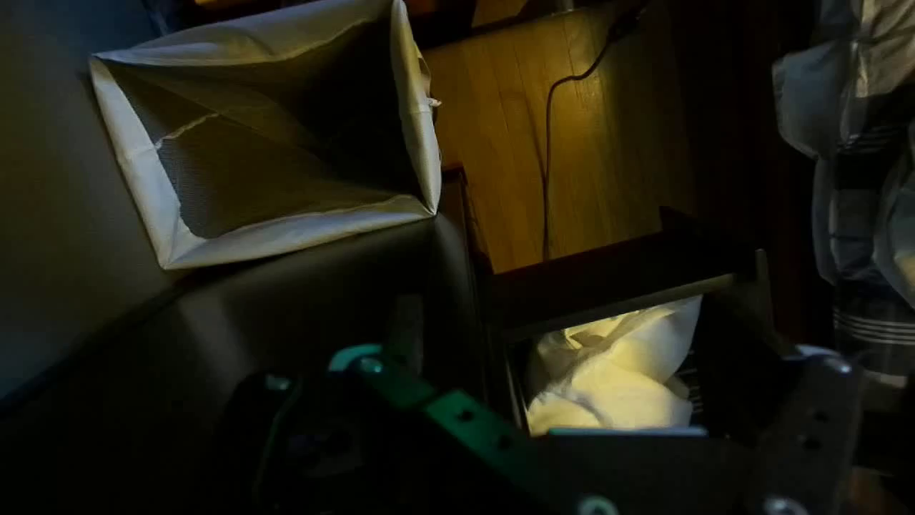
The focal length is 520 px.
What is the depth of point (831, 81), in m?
0.82
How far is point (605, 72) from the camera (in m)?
1.28
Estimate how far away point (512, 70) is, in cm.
126.4
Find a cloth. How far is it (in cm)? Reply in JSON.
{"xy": [605, 363], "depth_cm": 53.0}
